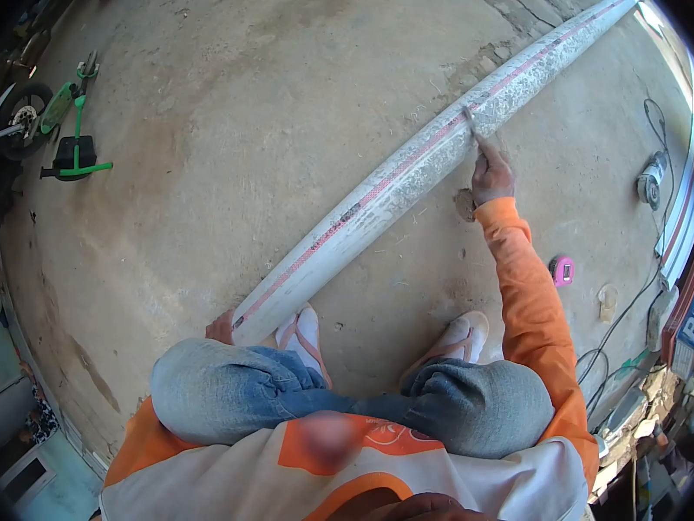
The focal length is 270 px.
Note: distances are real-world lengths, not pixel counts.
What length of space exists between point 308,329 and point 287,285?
4.82 inches

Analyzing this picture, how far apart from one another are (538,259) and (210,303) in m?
0.680

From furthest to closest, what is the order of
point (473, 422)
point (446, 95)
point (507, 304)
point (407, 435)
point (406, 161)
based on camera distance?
point (446, 95)
point (406, 161)
point (507, 304)
point (407, 435)
point (473, 422)

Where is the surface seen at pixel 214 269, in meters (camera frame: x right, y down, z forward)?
(-0.311, 0.021, 0.575)

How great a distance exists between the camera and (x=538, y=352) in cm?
24.7

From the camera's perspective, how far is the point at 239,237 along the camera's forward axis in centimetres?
54.9

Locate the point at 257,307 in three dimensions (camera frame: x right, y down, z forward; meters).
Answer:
(-0.166, 0.086, 0.470)

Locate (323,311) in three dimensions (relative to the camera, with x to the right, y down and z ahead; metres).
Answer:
(-0.049, 0.106, 0.547)

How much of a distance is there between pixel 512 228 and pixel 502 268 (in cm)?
5.8

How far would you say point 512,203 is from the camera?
0.327m

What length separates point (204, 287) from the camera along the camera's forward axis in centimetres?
59.0

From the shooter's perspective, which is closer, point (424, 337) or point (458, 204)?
point (458, 204)

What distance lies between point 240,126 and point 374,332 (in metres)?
0.534

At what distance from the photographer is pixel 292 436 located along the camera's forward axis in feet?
0.662

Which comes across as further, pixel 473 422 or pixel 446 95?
pixel 446 95

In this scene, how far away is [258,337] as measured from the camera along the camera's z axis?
50.3 centimetres

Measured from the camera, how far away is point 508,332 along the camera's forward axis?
1.001ft

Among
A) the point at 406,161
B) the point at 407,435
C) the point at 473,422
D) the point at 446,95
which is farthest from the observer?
the point at 446,95

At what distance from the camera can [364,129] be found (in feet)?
1.560

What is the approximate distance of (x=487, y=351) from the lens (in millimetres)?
518

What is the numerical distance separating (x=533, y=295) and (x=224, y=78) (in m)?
0.754

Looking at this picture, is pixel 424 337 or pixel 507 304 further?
pixel 424 337

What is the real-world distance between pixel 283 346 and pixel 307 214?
284mm
